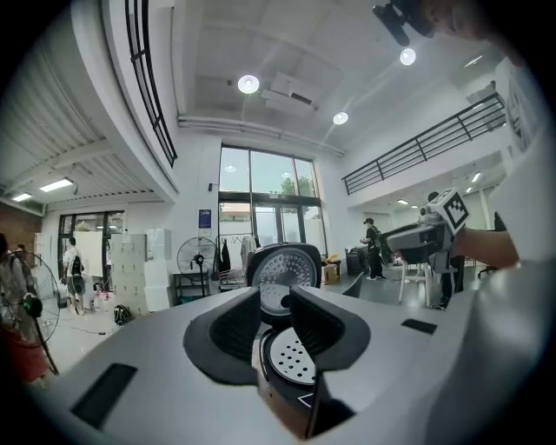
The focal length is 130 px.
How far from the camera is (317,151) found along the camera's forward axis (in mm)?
4954

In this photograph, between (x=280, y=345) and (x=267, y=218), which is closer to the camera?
(x=280, y=345)

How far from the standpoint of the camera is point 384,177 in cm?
350.9

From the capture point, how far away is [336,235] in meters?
4.461

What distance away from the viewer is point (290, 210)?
13.918 feet

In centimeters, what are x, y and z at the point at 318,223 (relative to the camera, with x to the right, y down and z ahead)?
(160.6, 1.0, 462.2)

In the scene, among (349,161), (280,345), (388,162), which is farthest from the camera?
(349,161)

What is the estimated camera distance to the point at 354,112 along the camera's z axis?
334.2cm

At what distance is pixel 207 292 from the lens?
102.53 inches

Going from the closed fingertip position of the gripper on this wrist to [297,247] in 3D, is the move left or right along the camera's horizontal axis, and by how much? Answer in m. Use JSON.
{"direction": "right", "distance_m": 0.067}

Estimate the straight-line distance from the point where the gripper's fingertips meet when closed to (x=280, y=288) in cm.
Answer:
33.8

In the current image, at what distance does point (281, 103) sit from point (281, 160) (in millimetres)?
1910

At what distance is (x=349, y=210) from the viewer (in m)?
4.957

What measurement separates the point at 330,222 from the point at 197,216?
415.0cm

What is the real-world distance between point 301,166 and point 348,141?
8.305ft

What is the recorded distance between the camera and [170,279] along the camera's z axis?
2.137 metres

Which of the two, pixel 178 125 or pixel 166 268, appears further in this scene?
pixel 178 125

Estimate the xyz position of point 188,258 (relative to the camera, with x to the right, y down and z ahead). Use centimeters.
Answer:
(-180.7, 74.5, 246.0)

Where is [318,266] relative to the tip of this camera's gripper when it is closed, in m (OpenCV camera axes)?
(0.149, 0.099, 0.330)

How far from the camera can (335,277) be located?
3486 millimetres

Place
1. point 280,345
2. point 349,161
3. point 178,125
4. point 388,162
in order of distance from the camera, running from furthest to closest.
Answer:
point 349,161 → point 388,162 → point 178,125 → point 280,345

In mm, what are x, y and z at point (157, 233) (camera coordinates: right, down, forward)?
(-2385, 201, 2170)

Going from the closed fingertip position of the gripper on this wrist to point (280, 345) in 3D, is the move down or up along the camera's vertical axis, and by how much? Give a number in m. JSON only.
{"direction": "down", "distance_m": 0.307}

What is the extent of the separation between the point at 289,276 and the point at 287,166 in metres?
4.799

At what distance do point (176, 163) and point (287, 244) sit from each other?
3945 mm

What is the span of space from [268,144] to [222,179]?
2.012m
